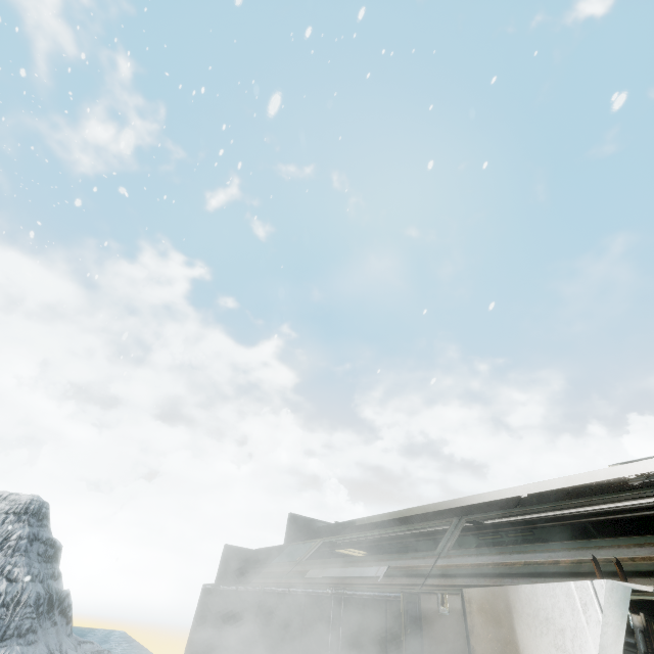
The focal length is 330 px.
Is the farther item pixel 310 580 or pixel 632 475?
pixel 310 580

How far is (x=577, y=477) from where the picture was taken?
5.26 meters

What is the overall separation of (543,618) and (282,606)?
4492 millimetres

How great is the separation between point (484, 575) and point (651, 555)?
141 cm

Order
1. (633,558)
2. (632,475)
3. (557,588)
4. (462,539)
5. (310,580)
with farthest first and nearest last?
(462,539), (310,580), (632,475), (633,558), (557,588)

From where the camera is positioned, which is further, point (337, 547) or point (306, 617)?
point (337, 547)

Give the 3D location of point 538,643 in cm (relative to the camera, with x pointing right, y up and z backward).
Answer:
(134, -201, -208)

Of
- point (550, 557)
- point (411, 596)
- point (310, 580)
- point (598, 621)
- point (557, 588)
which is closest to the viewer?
point (598, 621)

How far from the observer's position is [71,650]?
907cm

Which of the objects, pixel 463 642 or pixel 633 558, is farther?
pixel 463 642

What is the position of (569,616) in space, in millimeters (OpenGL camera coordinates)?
(1429, -1706, -1926)

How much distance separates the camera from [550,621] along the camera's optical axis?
6.66 feet

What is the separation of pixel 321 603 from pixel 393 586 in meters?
1.18

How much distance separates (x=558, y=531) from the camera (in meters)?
6.67

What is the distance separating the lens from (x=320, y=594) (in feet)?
14.9

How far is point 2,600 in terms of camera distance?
852cm

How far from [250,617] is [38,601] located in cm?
791

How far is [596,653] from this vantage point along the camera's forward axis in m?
1.75

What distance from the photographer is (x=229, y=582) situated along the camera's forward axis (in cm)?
779

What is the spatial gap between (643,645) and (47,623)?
44.7 ft

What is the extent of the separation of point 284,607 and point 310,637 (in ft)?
2.91

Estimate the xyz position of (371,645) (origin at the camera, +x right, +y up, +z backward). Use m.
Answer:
(0.48, -3.45, -3.54)

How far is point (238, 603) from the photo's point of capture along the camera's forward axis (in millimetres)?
6355
